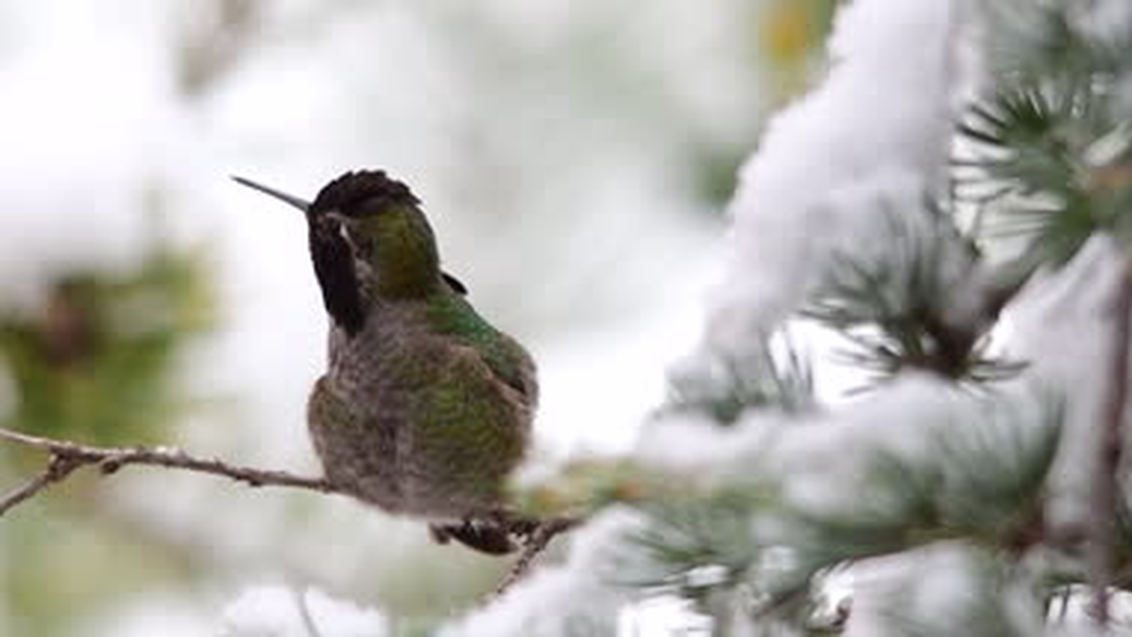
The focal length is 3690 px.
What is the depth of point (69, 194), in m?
0.708
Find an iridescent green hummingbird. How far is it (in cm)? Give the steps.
Location: (410, 368)
Edge pixels: (342, 176), (481, 549)
Span in pixels = sqrt((481 - 342)^2 + (549 - 176)^2) = 398 px
True span ≈ 6.8 cm
Depth = focal length * true span / span in pixels = 3690 * 6.8 / 398 = 63.0 cm
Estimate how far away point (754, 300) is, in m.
0.397
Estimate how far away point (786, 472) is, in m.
0.383
